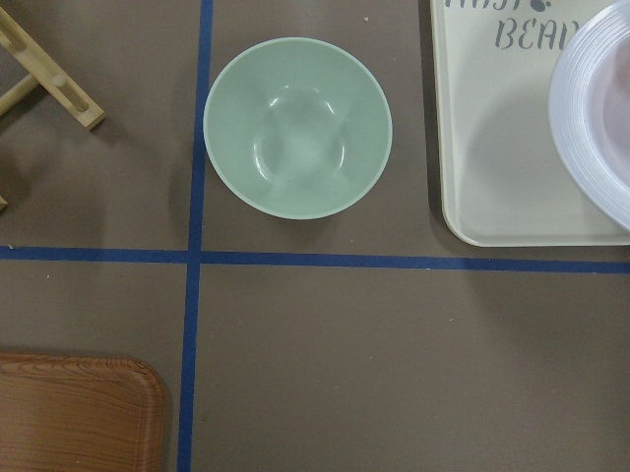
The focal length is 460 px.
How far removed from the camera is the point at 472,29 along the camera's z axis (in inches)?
16.04

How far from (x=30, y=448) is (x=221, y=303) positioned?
16.5cm

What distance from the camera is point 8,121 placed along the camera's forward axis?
0.358 meters

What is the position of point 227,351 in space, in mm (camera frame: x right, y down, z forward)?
(-68, 89, 356)

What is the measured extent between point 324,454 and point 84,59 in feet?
1.213

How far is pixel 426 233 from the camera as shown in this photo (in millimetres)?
383

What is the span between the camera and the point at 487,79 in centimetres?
40.3

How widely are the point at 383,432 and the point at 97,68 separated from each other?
37.2 centimetres

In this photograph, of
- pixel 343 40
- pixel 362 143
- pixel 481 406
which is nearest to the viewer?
pixel 362 143

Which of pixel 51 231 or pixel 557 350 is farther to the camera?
pixel 557 350

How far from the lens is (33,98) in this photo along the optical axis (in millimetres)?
362

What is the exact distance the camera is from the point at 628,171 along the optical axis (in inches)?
12.46

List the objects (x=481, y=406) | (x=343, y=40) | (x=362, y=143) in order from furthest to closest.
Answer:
(x=343, y=40) > (x=481, y=406) > (x=362, y=143)

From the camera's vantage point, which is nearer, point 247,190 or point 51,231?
point 247,190

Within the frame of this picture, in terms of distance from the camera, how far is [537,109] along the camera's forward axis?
0.405 m

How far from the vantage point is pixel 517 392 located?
37.4 cm

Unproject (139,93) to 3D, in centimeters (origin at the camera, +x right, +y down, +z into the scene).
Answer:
(-14.3, -11.7, 37.2)

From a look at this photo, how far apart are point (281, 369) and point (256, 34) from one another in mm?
279

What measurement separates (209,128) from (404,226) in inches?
6.88

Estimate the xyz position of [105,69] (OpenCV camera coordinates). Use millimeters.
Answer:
(-170, -137, 371)

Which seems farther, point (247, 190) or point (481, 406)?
point (481, 406)

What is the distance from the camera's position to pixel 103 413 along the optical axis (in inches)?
12.91

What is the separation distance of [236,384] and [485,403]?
0.659ft
